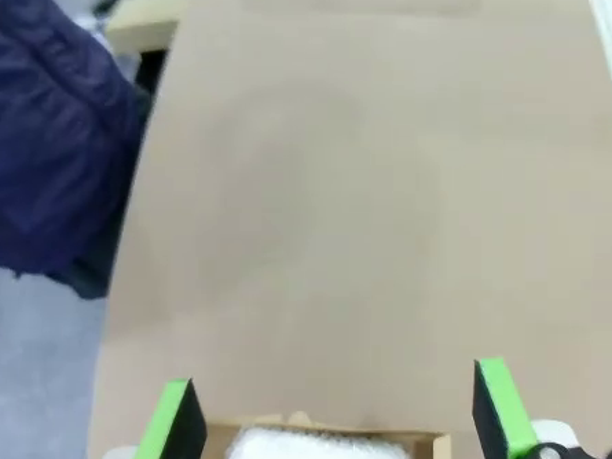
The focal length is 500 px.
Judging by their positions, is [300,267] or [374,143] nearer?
[300,267]

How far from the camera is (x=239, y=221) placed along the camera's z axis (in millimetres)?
539

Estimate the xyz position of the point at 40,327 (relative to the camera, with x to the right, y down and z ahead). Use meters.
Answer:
(-0.934, 0.336, 1.561)

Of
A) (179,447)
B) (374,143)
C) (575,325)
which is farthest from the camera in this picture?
(374,143)

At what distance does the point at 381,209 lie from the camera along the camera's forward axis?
0.525 m

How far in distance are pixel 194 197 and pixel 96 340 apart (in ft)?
3.908

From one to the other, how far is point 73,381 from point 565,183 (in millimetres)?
1542

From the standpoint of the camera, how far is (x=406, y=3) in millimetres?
627

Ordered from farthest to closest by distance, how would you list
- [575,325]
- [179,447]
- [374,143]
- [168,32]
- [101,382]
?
[168,32] → [374,143] → [101,382] → [575,325] → [179,447]

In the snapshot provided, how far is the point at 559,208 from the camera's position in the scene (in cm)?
50.2

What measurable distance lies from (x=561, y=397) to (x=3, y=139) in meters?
0.651

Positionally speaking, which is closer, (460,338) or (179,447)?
(179,447)

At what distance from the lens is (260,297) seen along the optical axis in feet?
1.662

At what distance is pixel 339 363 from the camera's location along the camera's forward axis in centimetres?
47.3

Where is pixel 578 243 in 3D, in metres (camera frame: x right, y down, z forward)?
(0.294, 0.014, 0.485)

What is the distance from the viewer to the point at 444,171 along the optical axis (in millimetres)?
532

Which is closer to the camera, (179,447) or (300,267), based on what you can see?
(179,447)

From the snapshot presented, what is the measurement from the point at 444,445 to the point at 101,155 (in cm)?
54.2

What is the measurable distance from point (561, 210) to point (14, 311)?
69.37 inches

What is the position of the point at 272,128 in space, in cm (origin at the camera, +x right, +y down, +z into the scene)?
(-3.9, -11.8, 57.7)

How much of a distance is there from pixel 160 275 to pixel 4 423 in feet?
4.722

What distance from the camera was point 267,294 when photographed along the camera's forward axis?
19.94 inches

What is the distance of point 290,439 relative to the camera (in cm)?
38.0
